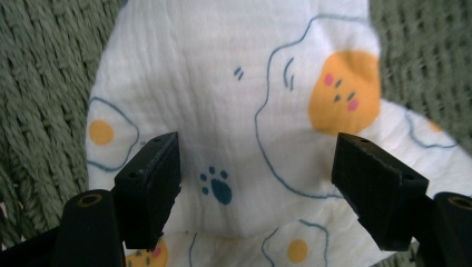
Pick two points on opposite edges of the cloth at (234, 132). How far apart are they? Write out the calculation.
Actual size ≈ 15.6 cm
Endpoints: (87, 132), (444, 132)
Size in pixels = 444 - 87 = 357 px
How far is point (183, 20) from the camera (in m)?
0.10
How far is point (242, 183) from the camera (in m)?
0.09
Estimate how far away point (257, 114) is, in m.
0.09
